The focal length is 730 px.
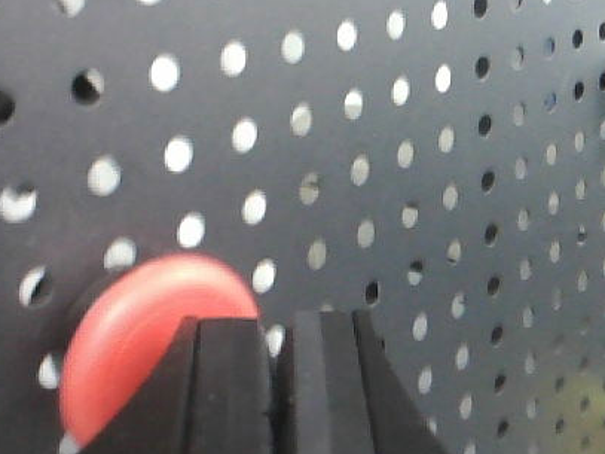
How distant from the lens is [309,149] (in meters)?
0.165

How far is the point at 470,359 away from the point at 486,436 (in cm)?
2.9

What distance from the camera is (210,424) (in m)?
0.087

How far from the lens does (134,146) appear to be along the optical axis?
139 mm

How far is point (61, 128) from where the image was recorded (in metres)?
0.130

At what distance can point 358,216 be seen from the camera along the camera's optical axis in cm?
17.9

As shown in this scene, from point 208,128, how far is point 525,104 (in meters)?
0.109

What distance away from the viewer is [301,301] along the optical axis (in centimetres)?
17.2

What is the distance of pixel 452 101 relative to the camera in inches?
7.60

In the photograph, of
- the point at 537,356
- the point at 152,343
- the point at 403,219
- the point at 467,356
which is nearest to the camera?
the point at 152,343

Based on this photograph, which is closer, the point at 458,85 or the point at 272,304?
the point at 272,304

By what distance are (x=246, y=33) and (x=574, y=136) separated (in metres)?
0.132

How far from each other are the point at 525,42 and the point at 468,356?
92 millimetres

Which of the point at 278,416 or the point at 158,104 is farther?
the point at 158,104

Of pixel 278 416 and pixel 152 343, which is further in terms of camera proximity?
pixel 152 343

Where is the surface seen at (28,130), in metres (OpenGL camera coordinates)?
(-0.048, 0.017, -0.126)

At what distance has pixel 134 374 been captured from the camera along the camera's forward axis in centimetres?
13.3

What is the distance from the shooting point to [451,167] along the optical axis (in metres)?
0.197

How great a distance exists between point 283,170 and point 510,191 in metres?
0.086

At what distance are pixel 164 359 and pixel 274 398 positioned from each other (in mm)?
15

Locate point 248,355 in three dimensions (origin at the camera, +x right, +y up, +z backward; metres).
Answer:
(-0.007, -0.017, -0.101)

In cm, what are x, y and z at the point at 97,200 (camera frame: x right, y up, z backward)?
(-3.9, 0.5, -13.7)

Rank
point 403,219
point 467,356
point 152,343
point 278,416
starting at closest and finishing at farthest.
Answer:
point 278,416, point 152,343, point 403,219, point 467,356
